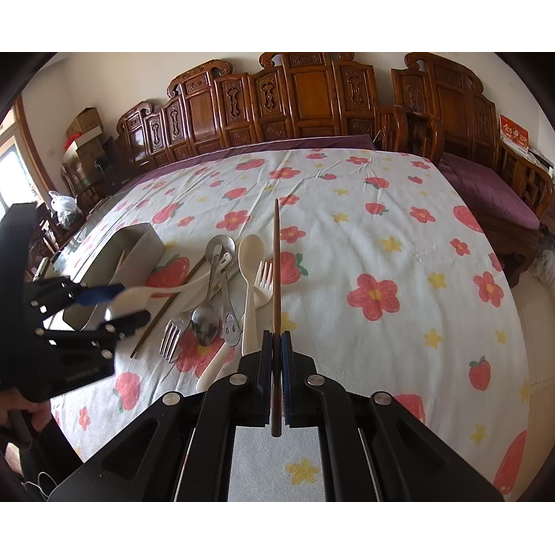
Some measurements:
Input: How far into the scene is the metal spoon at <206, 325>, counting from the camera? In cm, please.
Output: ~20.7 cm
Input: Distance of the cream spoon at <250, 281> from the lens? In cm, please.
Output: ~23.3 cm
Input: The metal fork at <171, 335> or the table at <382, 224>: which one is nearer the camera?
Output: The metal fork
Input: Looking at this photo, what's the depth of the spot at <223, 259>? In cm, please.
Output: ~26.7 cm
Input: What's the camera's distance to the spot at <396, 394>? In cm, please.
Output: ~13.9 cm
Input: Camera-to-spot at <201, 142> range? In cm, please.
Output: ~112.0 cm
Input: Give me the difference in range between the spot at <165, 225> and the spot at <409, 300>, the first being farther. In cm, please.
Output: ~19.2 cm
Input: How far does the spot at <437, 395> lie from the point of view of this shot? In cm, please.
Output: ~12.6 cm
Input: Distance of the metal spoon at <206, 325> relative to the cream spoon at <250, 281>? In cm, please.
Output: ~6.8 cm
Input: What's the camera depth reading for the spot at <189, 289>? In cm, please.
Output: ~25.4 cm
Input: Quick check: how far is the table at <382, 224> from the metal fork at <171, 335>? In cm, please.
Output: ~29.3 cm
